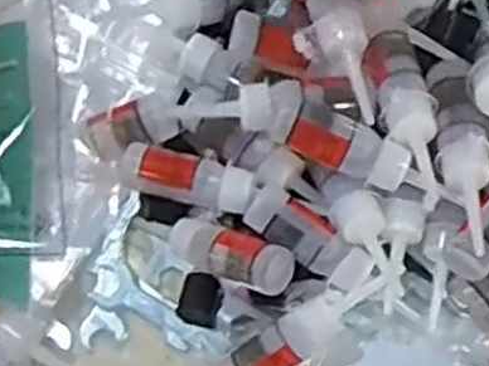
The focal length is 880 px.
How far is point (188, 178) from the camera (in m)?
0.46
